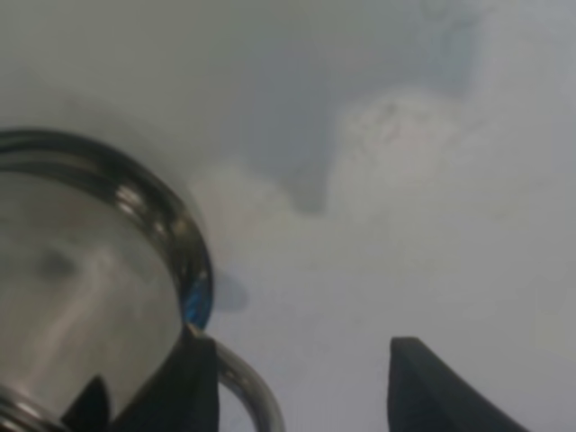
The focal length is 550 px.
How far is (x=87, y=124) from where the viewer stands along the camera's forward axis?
18.9 cm

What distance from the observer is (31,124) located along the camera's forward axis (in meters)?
0.189

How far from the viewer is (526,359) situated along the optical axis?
0.787 ft

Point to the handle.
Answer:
(247,388)

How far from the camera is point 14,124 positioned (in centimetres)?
18.9
